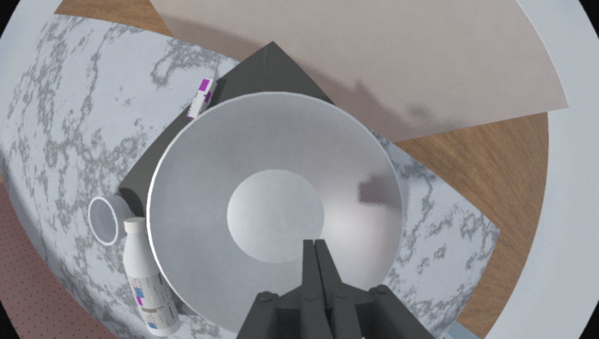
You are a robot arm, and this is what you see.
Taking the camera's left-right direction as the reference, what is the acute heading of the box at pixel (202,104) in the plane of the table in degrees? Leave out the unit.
72
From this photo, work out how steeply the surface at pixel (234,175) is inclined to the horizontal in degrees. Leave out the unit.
39
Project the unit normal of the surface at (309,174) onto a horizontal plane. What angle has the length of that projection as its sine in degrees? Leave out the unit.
39
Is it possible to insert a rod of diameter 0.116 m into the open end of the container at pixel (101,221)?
no
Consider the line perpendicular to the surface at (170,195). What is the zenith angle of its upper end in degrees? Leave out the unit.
52
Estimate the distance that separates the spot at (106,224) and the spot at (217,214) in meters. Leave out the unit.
0.201
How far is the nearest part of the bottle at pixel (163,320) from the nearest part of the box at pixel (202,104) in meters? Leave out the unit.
0.138
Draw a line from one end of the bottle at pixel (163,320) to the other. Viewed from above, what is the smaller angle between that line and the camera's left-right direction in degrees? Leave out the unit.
88
